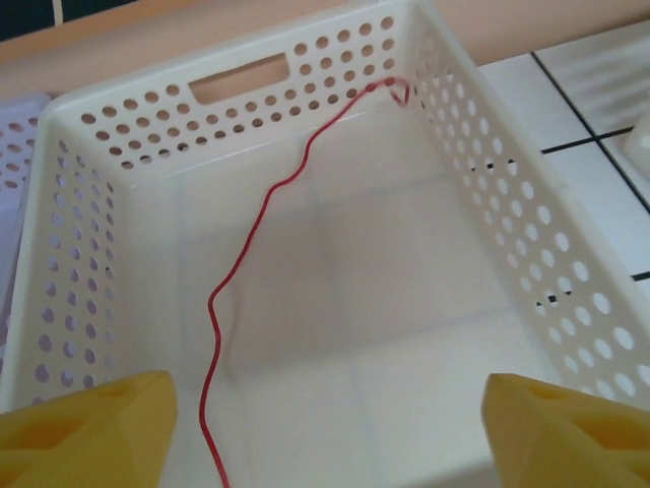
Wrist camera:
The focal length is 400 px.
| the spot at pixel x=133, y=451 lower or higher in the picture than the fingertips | lower |
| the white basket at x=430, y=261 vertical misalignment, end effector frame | down: 46 millimetres |
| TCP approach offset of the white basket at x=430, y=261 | 149 millimetres |
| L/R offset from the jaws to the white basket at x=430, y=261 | right: 64 millimetres |
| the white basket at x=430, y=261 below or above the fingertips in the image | above |
